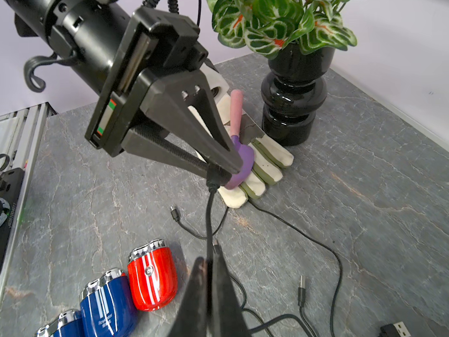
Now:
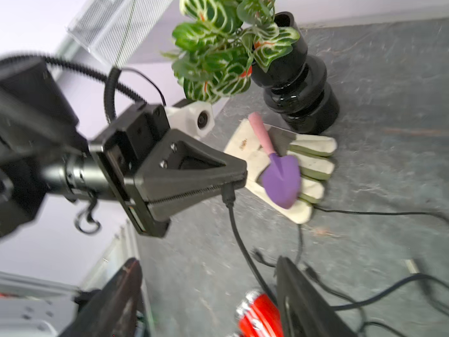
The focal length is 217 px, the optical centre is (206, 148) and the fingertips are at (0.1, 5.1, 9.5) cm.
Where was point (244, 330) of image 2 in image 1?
[132, 271]
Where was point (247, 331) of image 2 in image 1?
[135, 273]
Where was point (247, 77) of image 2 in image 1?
[278, 47]
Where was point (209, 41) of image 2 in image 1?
out of view
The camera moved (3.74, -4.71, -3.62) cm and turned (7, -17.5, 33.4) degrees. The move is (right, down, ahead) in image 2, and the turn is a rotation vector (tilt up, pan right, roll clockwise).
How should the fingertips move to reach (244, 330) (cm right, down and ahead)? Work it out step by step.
Same point in image 1: (132, 271)
Lens distortion: small, but non-square pixels can throw off triangulation
Estimated depth ≈ 28.6 cm
Right of the camera ≈ 5.1 cm
Down from the camera ≈ 22.4 cm
From the fingertips = (right, down, depth) − fingertips = (5.1, 22.4, 28.6) − (0.1, 5.1, 9.5) = (5.0, 17.3, 19.1) cm
If I closed now, would that point be between the fingertips? no
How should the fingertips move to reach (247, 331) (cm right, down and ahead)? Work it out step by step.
Same point in image 1: (135, 273)
Lens distortion: small, but non-square pixels can throw off triangulation
Estimated depth ≈ 28.3 cm
Right of the camera ≈ 5.4 cm
Down from the camera ≈ 22.3 cm
From the fingertips = (right, down, depth) − fingertips = (5.4, 22.3, 28.3) − (0.1, 5.1, 9.5) = (5.3, 17.2, 18.8) cm
If I closed now, would that point be between the fingertips? no
